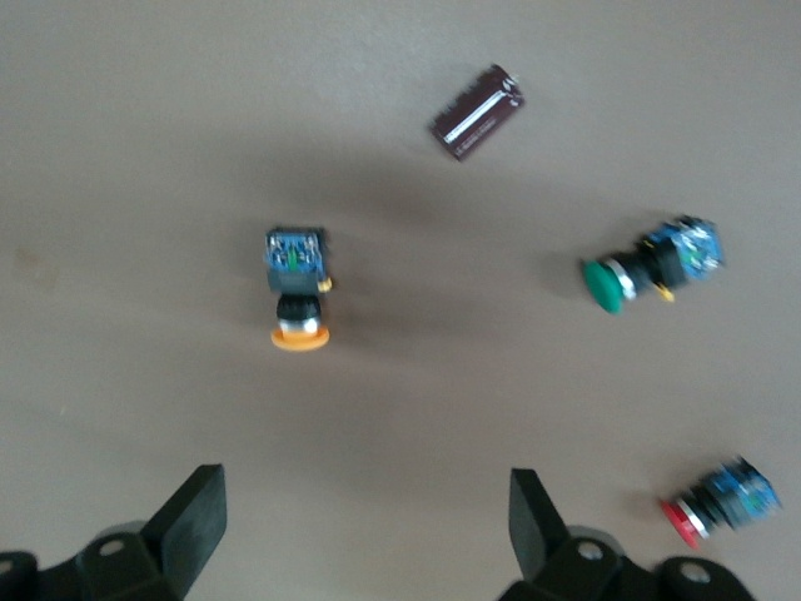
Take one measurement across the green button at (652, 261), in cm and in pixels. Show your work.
True span ≈ 4.5 cm
Opposite edges: (641, 238), (670, 299)
Span in the image = √((670 - 641)² + (299 - 238)²) = 68 px
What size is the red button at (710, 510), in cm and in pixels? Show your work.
True span ≈ 7.8 cm
Opposite edges: (677, 530), (764, 478)
Span in the image = √((764 - 677)² + (530 - 478)²) = 101 px
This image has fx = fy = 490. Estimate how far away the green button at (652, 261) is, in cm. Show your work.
Distance = focal length · true span / span in the image = 490 · 4.5 / 68 = 32.4 cm
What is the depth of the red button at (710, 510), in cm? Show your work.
Distance = focal length · true span / span in the image = 490 · 7.8 / 101 = 37.8 cm
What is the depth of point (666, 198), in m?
0.318
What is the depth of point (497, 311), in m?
0.347
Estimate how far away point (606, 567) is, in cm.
9.9
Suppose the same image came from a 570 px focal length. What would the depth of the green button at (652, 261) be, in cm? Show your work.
Distance = focal length · true span / span in the image = 570 · 4.5 / 68 = 37.7 cm
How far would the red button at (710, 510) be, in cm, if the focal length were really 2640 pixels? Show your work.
Distance = focal length · true span / span in the image = 2640 · 7.8 / 101 = 203.9 cm
